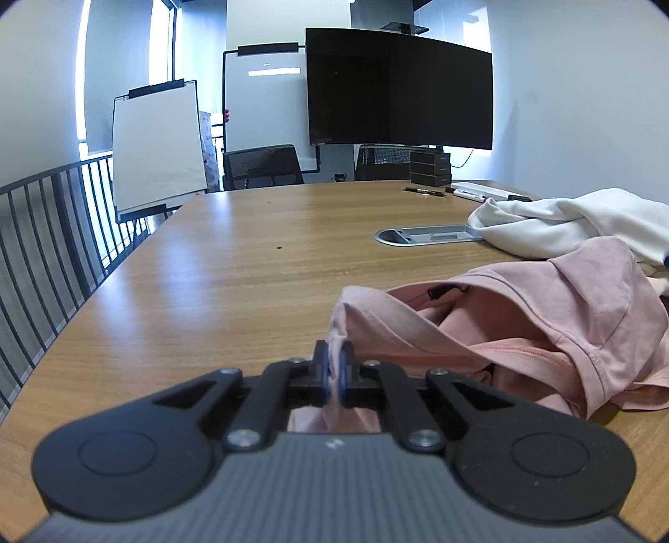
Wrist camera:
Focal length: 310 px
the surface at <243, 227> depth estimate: 55 cm
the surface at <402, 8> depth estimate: 255 cm
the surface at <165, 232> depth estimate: 55 cm
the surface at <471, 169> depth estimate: 217 cm
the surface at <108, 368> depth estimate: 21 cm
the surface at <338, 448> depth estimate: 6 cm
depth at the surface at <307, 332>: 27 cm
